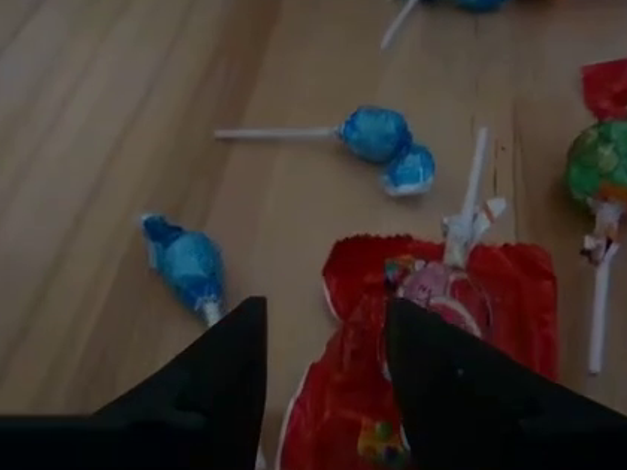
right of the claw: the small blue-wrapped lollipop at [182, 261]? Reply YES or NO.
NO.
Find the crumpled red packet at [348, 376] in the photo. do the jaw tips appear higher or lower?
Higher.
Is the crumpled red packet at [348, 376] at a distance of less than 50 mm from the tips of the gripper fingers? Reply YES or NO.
YES.
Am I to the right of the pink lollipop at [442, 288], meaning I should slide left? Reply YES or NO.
NO.
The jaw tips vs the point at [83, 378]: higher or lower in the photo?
Higher.
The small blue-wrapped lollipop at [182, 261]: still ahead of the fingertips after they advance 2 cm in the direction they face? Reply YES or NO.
YES.
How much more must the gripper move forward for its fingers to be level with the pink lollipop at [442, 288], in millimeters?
20 mm.
